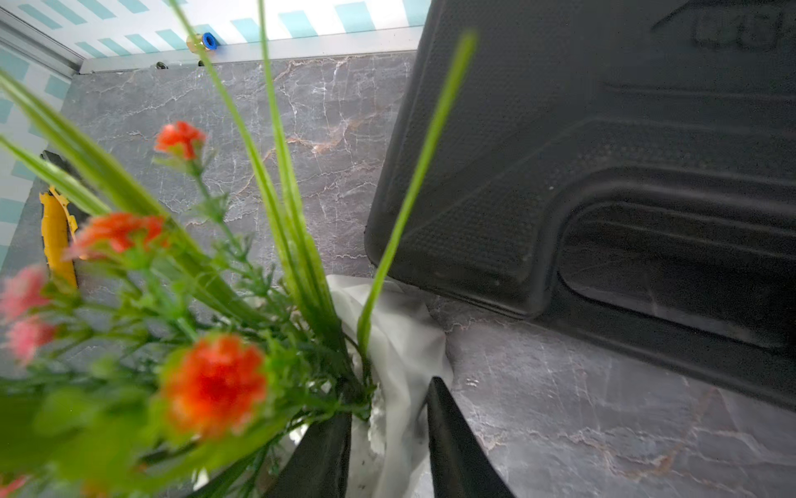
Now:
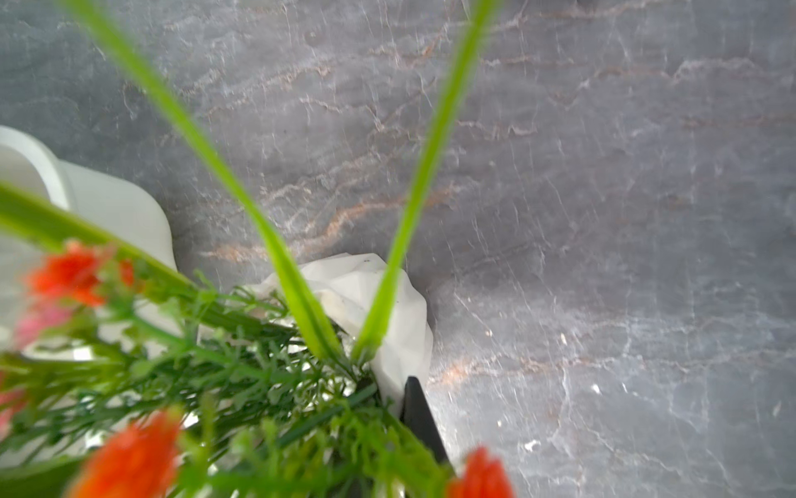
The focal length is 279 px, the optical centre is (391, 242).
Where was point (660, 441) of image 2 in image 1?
out of view
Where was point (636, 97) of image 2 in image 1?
out of view
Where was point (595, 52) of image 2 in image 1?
out of view
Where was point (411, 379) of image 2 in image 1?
on the gripper
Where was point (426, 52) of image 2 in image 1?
[658, 461]
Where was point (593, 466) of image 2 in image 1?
out of view
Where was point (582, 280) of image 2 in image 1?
out of view
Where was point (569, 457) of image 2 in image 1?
out of view
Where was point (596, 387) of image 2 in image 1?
out of view
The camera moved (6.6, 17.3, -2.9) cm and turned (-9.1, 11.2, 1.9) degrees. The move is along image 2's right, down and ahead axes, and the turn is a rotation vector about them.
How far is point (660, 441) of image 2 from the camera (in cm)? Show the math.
Match in image 1: out of view, so can't triangulate
Depth by eye ≈ 15.1 cm
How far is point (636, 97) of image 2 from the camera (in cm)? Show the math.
Match in image 1: out of view, so can't triangulate
Depth by eye ≈ 16.0 cm
